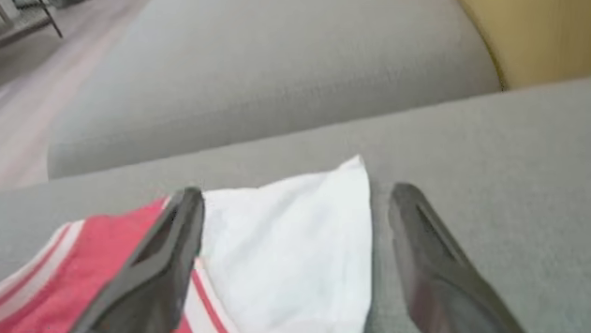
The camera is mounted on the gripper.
Camera-to-point column 101, row 218 range, in cm? Format: JSON
Answer: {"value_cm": 30.3}
Quick one: depth of point column 89, row 278, in cm? Format: JSON
Answer: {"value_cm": 25.9}
Distance of point column 460, row 113 from the lens, in cm? Format: JSON
Answer: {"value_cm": 32.3}
Along the viewing direction, how far away is point column 434, row 45, in cm? Format: JSON
Answer: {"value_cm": 49.3}
Depth to point column 137, row 68, please. Answer in cm. Format: JSON
Answer: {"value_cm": 60.5}
Where along the depth axis is point column 361, row 35, counting from the camera, in cm? Format: JSON
Answer: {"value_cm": 51.5}
